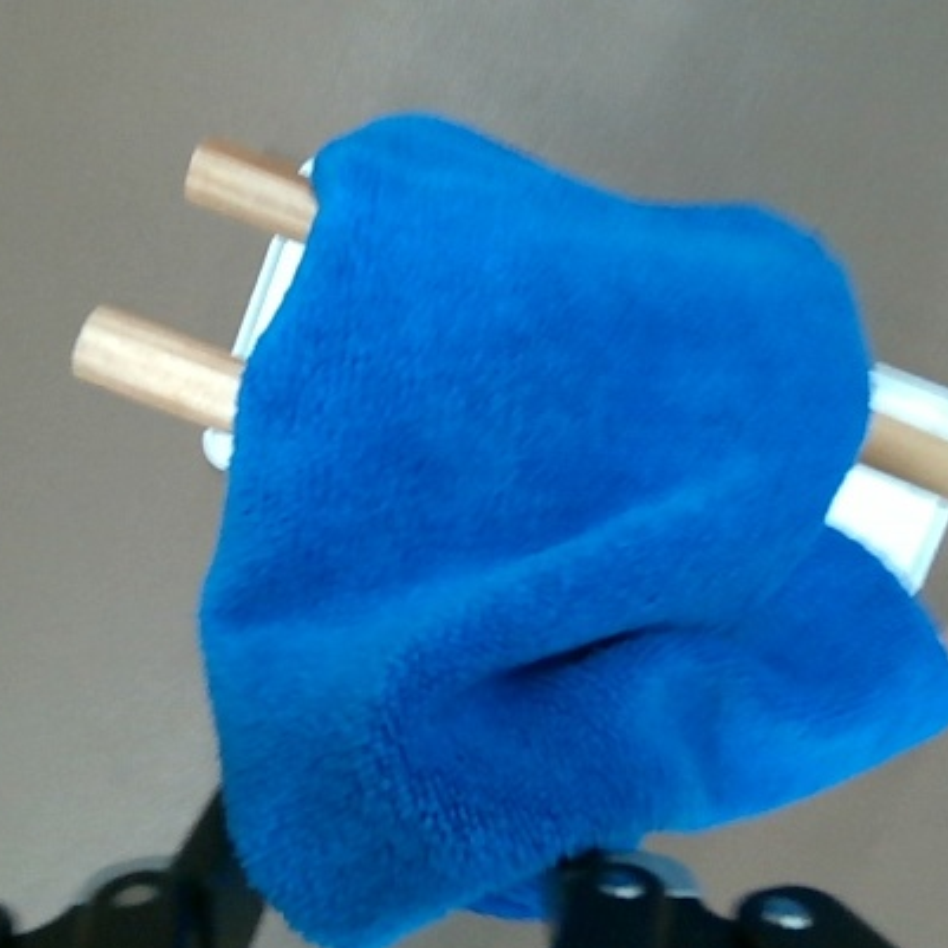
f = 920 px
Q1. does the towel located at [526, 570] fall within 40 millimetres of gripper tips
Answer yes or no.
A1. no

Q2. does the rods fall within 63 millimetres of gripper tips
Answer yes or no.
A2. no

